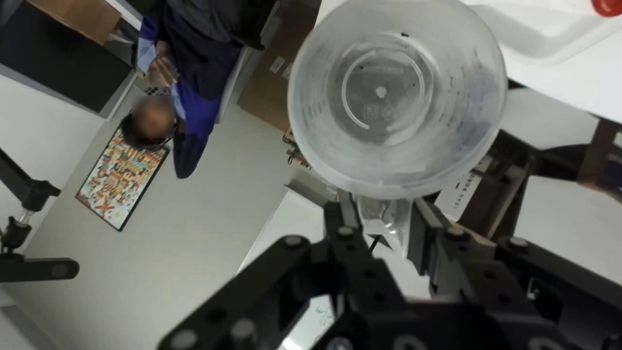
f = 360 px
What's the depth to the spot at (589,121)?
Relative to the camera, the spot at (589,121) sits at a depth of 115.8cm.

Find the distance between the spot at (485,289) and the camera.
The distance between the lens and the spot at (485,289) is 9.3cm.

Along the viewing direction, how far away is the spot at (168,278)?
The estimated depth of the spot at (168,278) from the camera is 185.8cm.

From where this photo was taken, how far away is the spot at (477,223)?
From the lens, the spot at (477,223) is about 136.5cm away.

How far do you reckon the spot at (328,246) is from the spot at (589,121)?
Going straight from the spot at (328,246) to the spot at (589,121) covers 138.1cm.

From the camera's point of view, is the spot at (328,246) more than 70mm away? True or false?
true

